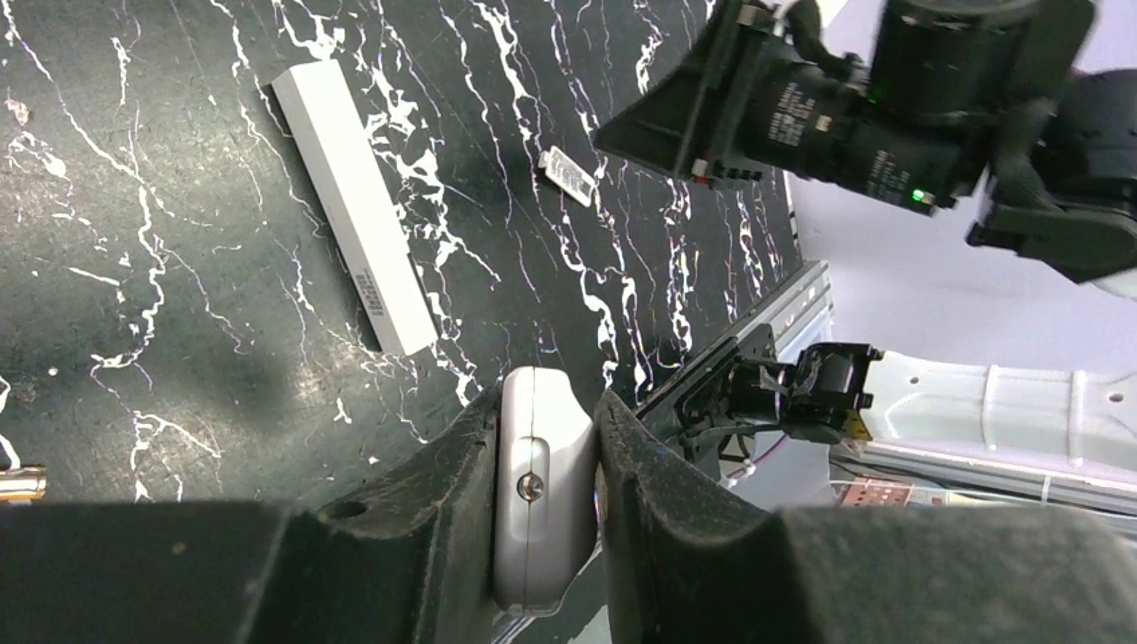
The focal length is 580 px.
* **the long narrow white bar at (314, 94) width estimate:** 3.3 centimeters
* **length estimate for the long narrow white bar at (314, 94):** 15.0 centimeters
